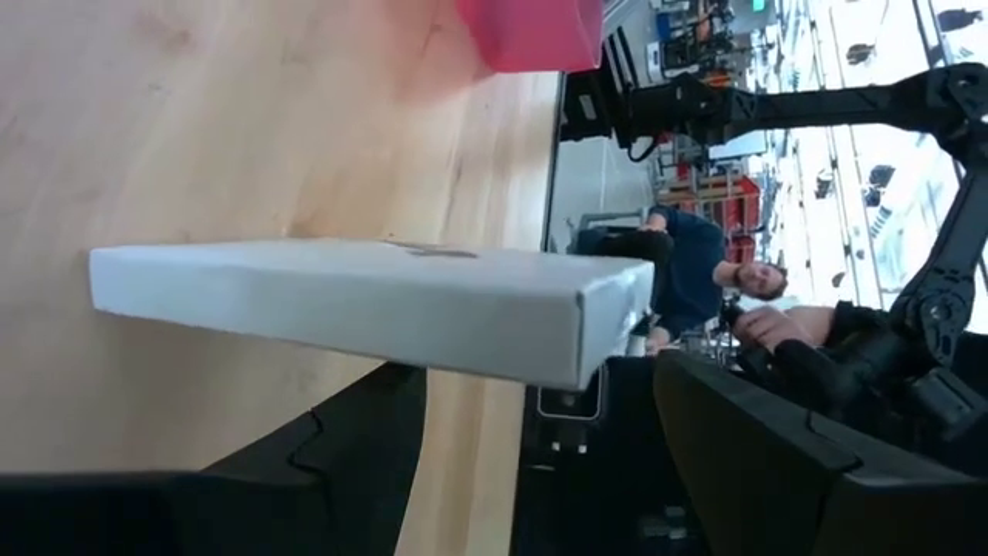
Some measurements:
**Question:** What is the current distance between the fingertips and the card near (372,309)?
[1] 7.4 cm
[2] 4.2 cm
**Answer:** 2

